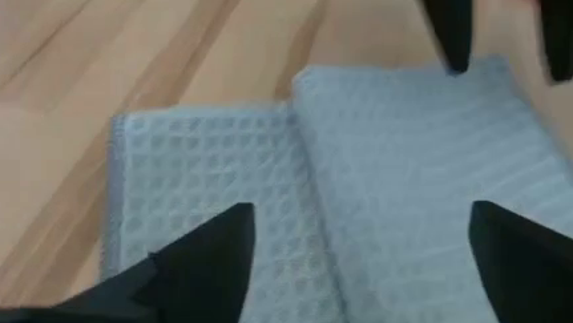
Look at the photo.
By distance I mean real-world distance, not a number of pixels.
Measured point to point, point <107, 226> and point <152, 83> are 7.1cm apart.
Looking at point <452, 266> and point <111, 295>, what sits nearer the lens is point <111, 295>.
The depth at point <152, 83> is 19.9cm.
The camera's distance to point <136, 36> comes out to 21.6cm.
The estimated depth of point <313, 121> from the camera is 17.8cm.
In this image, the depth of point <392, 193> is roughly 16.3cm.
